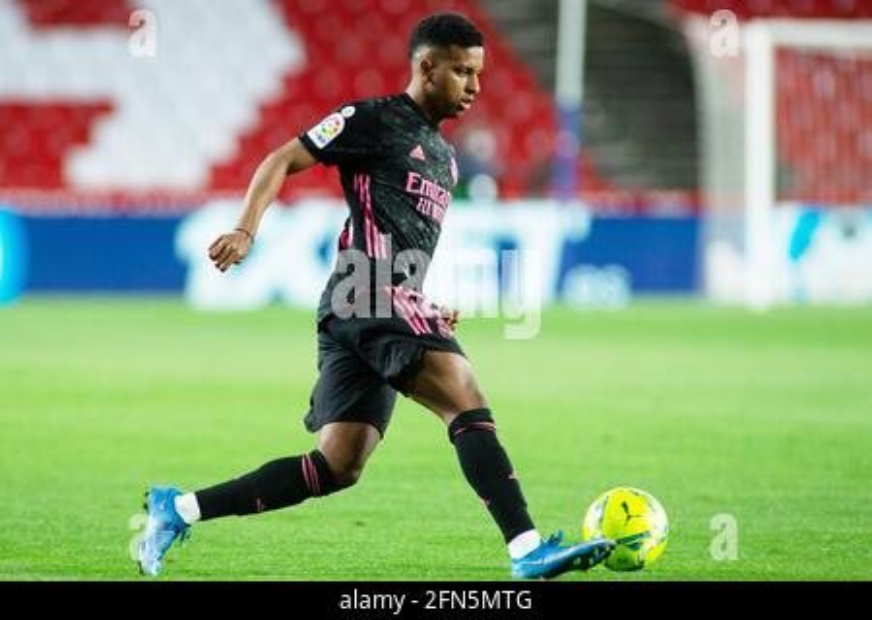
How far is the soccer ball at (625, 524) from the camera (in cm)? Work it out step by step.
Endpoints: (582, 528), (668, 528)
Actual size ≈ 30.1 cm
Apparent size = 668 - 582 = 86 px
Focal length ≈ 3730 px
Distance from the camera = focal length · actual size / apparent size = 3730 · 30.1 / 86 = 1305.5 cm
